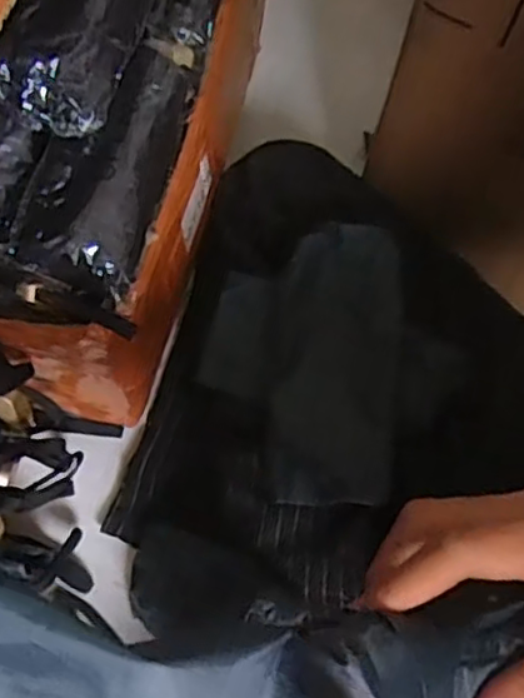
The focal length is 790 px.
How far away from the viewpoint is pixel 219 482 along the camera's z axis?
50.8 cm

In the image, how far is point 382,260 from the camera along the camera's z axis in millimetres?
496

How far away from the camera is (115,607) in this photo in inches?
22.00

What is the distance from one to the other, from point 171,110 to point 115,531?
11.84 inches

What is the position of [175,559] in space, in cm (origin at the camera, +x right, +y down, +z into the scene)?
(-5.8, 14.1, 52.3)

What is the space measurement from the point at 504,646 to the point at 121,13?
1.256 feet

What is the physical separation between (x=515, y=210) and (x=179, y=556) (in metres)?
0.320

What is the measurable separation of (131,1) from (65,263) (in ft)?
0.543

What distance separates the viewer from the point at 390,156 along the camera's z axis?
21.46 inches

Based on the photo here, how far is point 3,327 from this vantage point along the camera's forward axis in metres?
0.446

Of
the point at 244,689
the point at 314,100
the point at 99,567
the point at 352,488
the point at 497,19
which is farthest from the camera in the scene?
the point at 314,100

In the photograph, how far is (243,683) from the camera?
23.6 centimetres

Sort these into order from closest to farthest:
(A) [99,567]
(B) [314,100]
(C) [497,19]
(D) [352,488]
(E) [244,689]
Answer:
(E) [244,689]
(C) [497,19]
(D) [352,488]
(A) [99,567]
(B) [314,100]

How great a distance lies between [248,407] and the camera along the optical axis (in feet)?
1.635

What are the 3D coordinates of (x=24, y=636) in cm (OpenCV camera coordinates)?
(-6.7, 8.1, 21.7)

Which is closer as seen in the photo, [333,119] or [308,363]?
[308,363]

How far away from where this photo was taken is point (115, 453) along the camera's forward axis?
604mm

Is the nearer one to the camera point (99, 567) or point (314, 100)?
point (99, 567)

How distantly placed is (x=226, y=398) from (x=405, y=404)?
0.367 ft

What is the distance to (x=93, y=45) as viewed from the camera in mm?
436

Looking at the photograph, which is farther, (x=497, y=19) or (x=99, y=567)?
(x=99, y=567)

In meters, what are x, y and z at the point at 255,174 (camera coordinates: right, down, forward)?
(-0.005, -0.123, 0.559)

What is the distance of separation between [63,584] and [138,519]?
0.237ft
